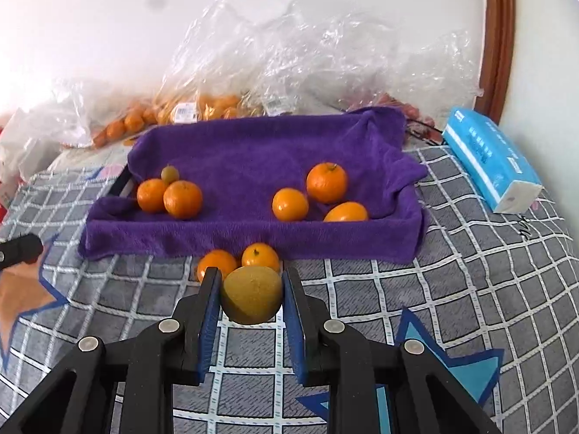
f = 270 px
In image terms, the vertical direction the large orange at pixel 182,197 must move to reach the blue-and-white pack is up.
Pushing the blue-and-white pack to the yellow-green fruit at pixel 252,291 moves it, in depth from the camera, closer
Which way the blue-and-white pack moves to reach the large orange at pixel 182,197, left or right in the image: left.
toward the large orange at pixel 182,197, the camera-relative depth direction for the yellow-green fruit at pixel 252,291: farther
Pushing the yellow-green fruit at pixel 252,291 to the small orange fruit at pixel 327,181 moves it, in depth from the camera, farther
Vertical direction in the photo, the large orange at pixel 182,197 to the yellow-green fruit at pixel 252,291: down.
